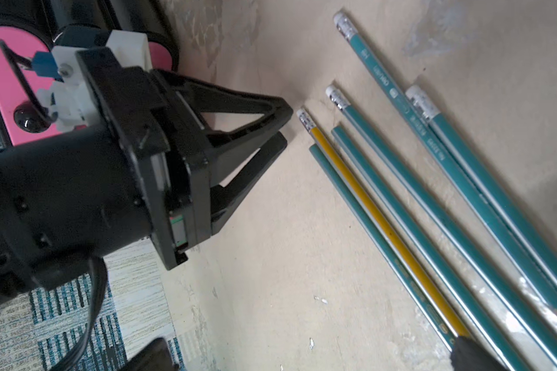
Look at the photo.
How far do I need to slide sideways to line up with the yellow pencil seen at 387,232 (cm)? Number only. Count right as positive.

4.3

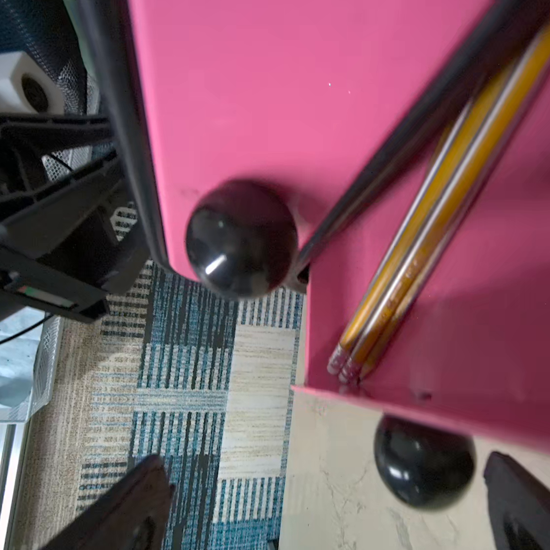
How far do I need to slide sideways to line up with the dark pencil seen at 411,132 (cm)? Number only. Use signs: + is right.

1.8

